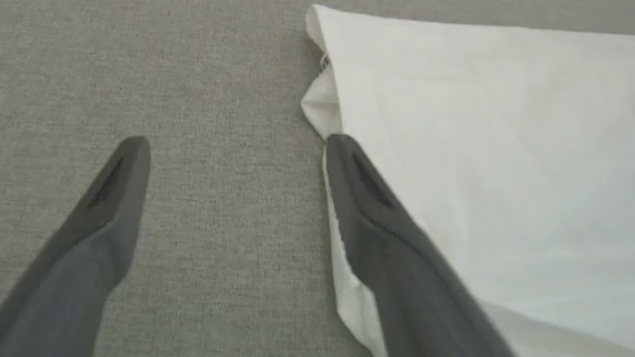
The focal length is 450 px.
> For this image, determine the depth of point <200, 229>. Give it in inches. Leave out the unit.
7.0
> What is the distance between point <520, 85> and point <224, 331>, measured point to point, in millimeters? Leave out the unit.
189
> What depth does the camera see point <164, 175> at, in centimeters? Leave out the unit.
18.7
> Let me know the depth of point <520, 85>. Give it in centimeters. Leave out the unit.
24.8
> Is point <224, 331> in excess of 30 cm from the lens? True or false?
False
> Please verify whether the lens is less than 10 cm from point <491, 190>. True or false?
False
